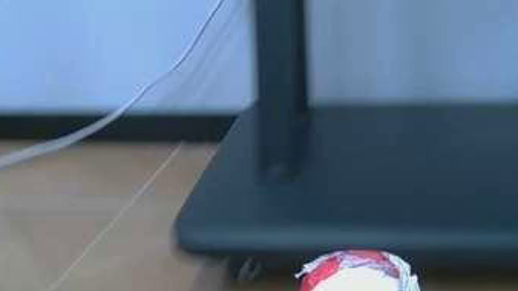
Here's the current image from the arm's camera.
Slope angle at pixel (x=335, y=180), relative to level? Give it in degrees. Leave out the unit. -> 1
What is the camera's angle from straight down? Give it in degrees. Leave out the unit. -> 70
